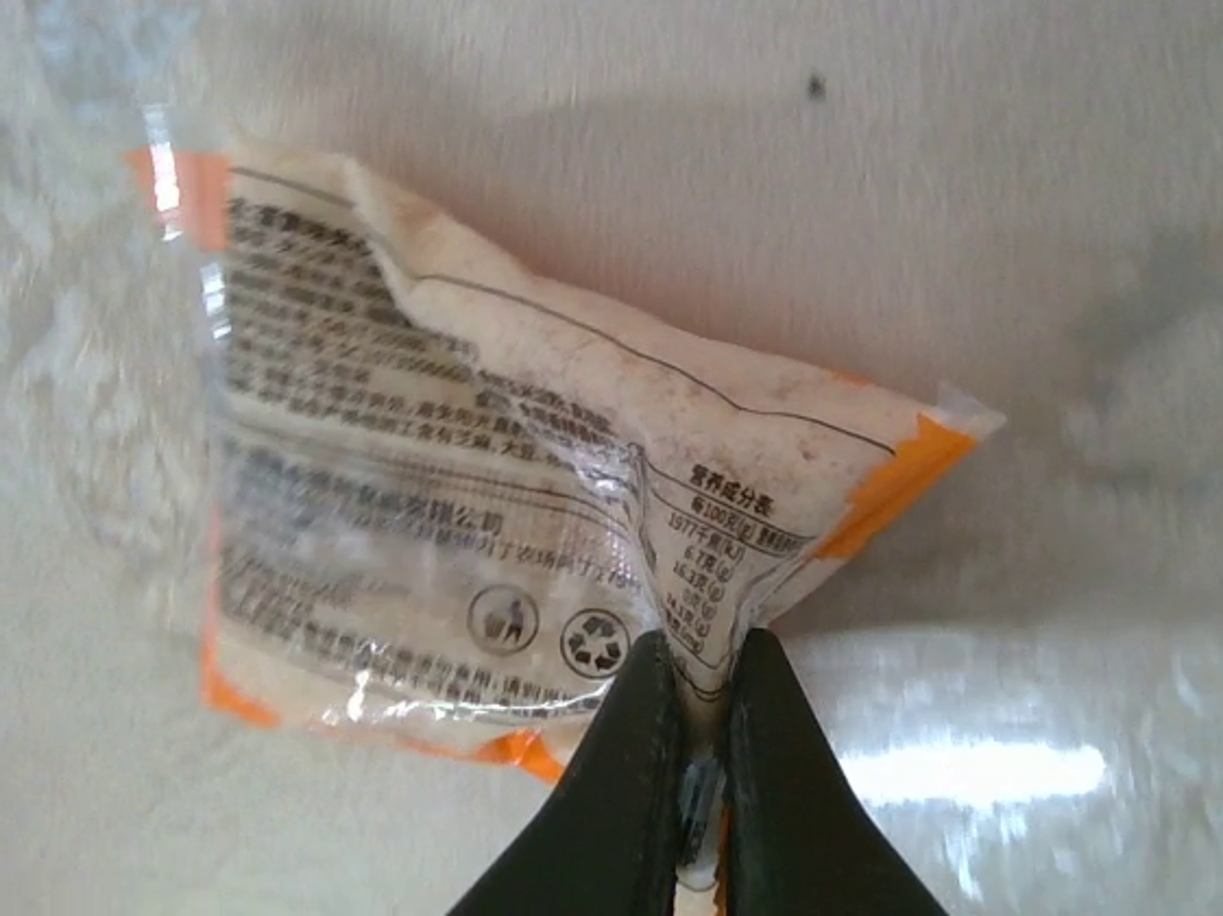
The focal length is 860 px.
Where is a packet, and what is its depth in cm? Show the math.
Pixel: (487, 474)
Edges: (388, 736), (564, 287)
Apparent span = √((564 - 388)² + (736 - 287)²) = 482 px
Real span ≈ 5.7 cm
Depth = focal length · real span / apparent span = 860 · 5.7 / 482 = 10.2 cm
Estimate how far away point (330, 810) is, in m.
0.14
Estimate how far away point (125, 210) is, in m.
0.12
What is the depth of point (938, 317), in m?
0.09
